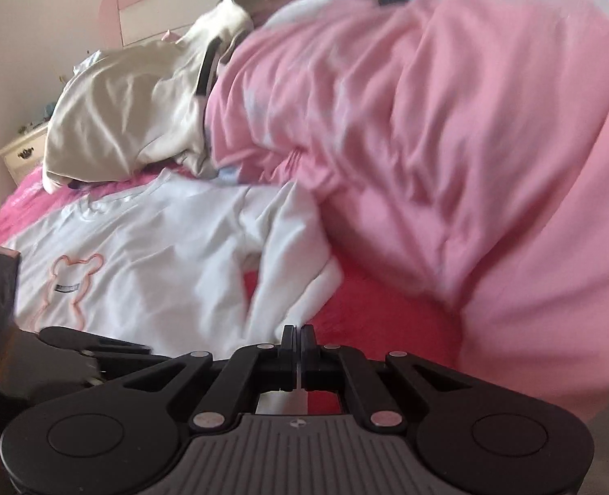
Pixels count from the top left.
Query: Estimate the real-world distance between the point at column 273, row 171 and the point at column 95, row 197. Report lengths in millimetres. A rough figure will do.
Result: 353 mm
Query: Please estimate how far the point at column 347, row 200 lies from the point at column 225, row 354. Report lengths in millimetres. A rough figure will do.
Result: 173 mm
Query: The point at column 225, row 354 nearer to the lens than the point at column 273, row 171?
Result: yes
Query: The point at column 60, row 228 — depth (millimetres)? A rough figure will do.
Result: 403 mm
